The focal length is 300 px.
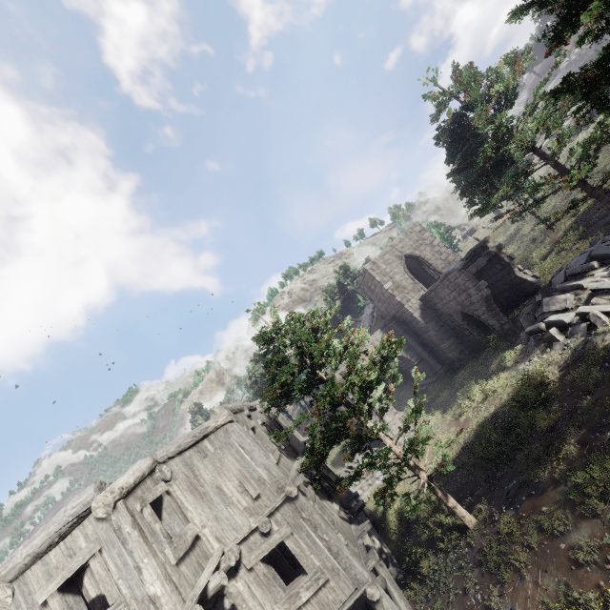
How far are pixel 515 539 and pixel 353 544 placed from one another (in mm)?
4226

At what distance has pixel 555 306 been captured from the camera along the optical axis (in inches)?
514

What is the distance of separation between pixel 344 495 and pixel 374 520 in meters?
3.66

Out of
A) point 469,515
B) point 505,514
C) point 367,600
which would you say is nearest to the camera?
point 367,600

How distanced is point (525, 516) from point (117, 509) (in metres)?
10.0

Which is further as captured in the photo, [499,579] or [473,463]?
[473,463]

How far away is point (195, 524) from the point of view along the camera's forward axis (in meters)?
7.81

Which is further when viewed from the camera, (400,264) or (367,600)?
(400,264)

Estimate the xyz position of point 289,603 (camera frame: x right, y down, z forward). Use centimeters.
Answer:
(-37, 709, 723)

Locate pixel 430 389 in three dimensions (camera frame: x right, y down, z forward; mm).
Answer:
(9053, 6093, 22031)

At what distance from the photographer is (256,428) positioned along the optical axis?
10.2 metres

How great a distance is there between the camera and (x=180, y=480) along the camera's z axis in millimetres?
8344

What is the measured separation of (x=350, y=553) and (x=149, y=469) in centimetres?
557

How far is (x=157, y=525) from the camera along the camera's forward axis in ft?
21.8

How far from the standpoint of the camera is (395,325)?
24.3 meters

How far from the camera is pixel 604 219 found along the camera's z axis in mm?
16359

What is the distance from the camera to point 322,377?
36.9 ft

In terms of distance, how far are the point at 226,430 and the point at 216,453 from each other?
638mm

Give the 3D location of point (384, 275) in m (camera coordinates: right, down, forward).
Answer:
(6.00, -2.19, 22.98)

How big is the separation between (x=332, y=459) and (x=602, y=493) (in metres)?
24.7

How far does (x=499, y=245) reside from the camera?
17.9 metres

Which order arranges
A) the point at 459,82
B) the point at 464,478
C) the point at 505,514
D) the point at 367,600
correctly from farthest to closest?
the point at 459,82 > the point at 464,478 > the point at 505,514 > the point at 367,600

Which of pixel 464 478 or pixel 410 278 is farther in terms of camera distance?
pixel 410 278
